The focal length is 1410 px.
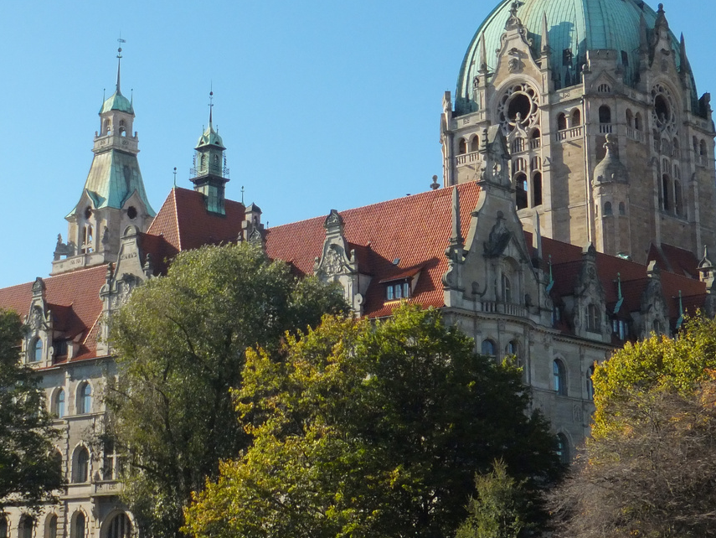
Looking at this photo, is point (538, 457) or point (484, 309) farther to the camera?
point (484, 309)

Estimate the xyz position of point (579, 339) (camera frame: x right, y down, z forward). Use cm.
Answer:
(1158, 368, 7495)

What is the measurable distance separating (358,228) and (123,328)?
19.6 metres

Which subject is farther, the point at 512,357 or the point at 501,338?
the point at 501,338

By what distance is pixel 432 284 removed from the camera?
69.6 meters

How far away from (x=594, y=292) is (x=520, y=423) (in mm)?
22947

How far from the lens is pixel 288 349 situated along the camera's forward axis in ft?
188

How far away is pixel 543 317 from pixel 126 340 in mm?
23032

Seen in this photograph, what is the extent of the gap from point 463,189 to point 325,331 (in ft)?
67.6

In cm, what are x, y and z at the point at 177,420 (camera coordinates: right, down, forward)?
(-746, 627, 5858)

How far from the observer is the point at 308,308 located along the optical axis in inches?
2406

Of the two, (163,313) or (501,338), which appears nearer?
(163,313)

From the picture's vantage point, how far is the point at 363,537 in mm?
50733

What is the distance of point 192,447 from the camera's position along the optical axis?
5841cm

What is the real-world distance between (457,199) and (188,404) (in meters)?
18.9

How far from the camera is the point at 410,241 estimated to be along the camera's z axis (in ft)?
240

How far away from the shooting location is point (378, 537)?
50.8 meters

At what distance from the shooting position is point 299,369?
53954 millimetres

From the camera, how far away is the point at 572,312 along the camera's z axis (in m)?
76.1

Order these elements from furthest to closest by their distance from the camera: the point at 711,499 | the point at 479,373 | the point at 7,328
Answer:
1. the point at 7,328
2. the point at 479,373
3. the point at 711,499

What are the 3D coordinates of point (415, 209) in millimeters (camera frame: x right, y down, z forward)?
(3042, -3119, 74906)

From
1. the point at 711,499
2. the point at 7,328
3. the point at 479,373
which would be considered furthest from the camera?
the point at 7,328

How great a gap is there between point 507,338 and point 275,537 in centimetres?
2183
